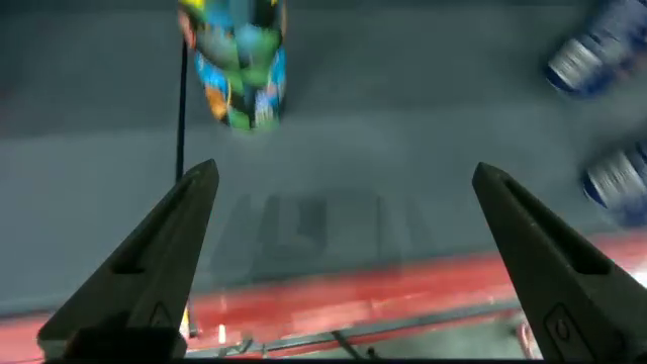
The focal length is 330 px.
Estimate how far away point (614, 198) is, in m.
0.27
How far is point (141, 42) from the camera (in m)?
0.31
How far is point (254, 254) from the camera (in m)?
0.23
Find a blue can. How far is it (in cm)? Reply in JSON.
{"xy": [596, 57], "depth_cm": 30.4}
